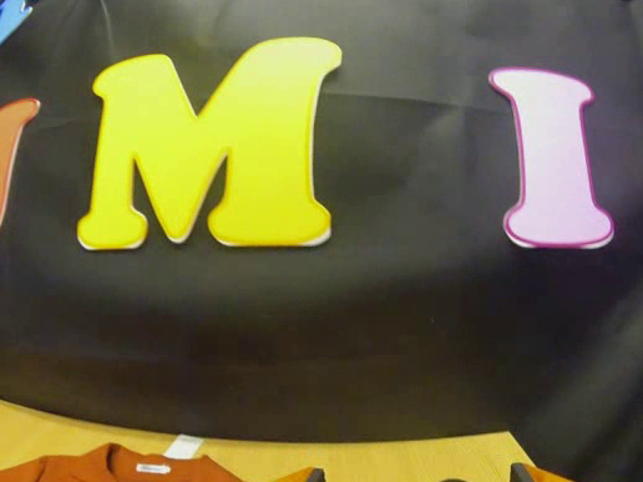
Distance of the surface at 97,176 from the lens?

516 mm from the camera.

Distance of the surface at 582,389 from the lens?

523 mm from the camera.

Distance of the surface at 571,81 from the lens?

508 mm from the camera.

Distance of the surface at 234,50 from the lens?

527 mm from the camera.

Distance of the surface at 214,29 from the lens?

535 mm from the camera.

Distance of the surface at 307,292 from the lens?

526 mm from the camera.

